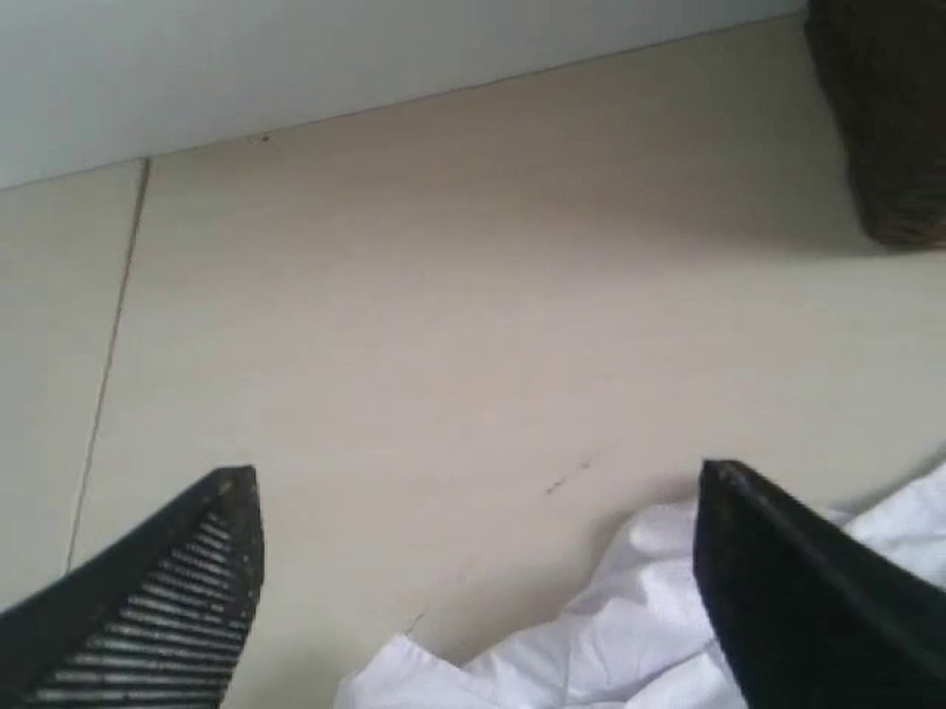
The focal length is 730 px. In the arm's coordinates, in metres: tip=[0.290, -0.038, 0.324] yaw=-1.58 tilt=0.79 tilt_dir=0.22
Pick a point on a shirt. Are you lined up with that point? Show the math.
Shirt: at (636, 643)
Where the gripper would land if it went straight down: (600, 599)
Offset right in the image ≈ 0.018 m
Offset up in the image ≈ -0.022 m
Image right, in the arm's axes = (cos(yaw), sin(yaw)) = (cos(-1.58), sin(-1.58)) = (-0.009, -1.000)
Image up, in the arm's axes = (-sin(yaw), cos(yaw)) = (1.000, -0.009)
Move = offset right × image right + offset up × image up = 0.018 × (-0.009, -1.000) + (-0.022) × (1.000, -0.009) = (-0.022, -0.018) m
New position = tip + move = (0.290, -0.038) + (-0.022, -0.018) = (0.268, -0.056) m
Distance to move = √((-0.022)² + (-0.018)²) = 0.028 m
Lined up (within 0.02 m)? 0.028 ≥ 0.02, so no
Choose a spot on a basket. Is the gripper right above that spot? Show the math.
Basket: at (887, 120)
Where the gripper would land if it went straight down: (600, 599)
Offset right in the image ≈ 0.190 m
Offset up in the image ≈ 0.269 m
Image right, in the arm's axes = (cos(yaw), sin(yaw)) = (cos(-1.58), sin(-1.58)) = (-0.009, -1.000)
Image up, in the arm's axes = (-sin(yaw), cos(yaw)) = (1.000, -0.009)
Move = offset right × image right + offset up × image up = 0.190 × (-0.009, -1.000) + 0.269 × (1.000, -0.009) = (0.267, -0.192) m
New position = tip + move = (0.290, -0.038) + (0.267, -0.192) = (0.557, -0.230) m
Distance to move = √(0.267² + (-0.192)²) = 0.329 m
Lined up (within 0.02 m)? 0.329 ≥ 0.02, so no
